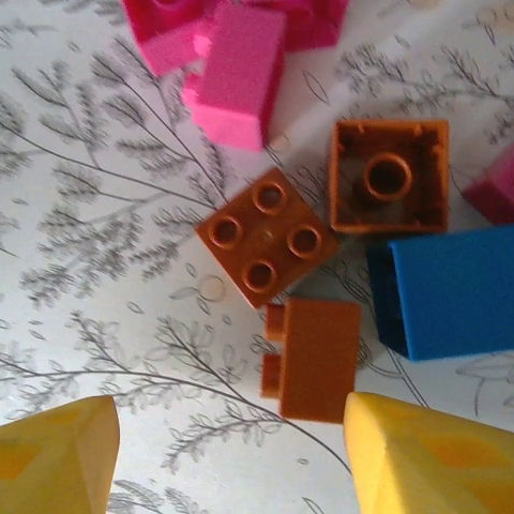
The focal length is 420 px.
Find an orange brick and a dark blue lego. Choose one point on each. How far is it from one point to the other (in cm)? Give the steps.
Orange brick: at (389, 165), depth ≈ 12.0 cm
Dark blue lego: at (465, 293), depth ≈ 10.5 cm
Difference across the image ≈ 3.8 cm
Depth difference = 12.0 − 10.5 = 1.5 cm
Distance = √(difference across the image² + depth difference²) = √(3.8² + 1.5²) = 4.1 cm
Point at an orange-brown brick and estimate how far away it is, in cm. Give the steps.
Pixel: (268, 238)
Edges: (226, 270), (308, 206)
Size in pixels = √((308 − 226)² + (270 − 206)²) = 104 px
Real size ≈ 3.0 cm
Distance from the camera = focal length × real size / size in pixels = 420 × 3.0 / 104 = 12.1 cm
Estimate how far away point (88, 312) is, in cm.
14.8
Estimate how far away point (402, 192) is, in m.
0.116
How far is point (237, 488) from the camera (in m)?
0.139
